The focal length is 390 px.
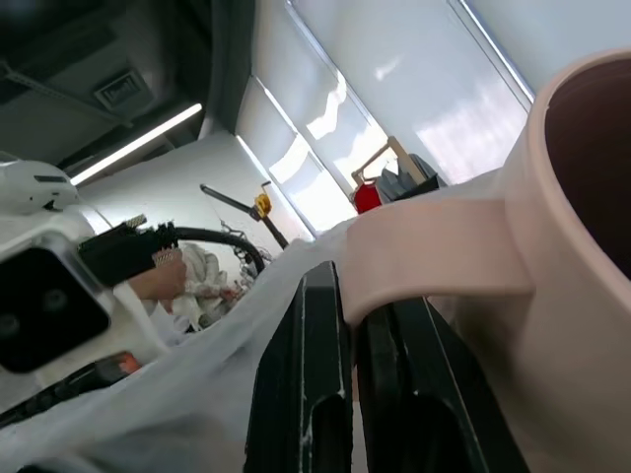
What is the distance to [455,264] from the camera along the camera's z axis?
65 mm

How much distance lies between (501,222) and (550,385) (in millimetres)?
29

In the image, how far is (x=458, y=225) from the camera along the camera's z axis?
0.225 ft

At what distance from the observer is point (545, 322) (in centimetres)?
6.1

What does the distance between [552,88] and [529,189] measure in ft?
0.068

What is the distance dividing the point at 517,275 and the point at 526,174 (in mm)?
16

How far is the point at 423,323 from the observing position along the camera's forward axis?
6.8 centimetres

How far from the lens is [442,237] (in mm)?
68

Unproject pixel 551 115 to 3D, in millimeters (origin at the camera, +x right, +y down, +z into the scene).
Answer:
(45, -22, 72)

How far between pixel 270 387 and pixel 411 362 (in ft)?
0.075

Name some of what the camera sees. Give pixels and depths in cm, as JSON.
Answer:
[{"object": "pale mug", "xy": [553, 287], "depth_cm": 5.8}]

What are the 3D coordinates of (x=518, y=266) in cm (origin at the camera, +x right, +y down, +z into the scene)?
(3.4, 0.5, 6.3)

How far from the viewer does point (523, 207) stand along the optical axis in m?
0.062

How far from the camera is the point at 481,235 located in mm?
67

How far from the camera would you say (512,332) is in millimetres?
68
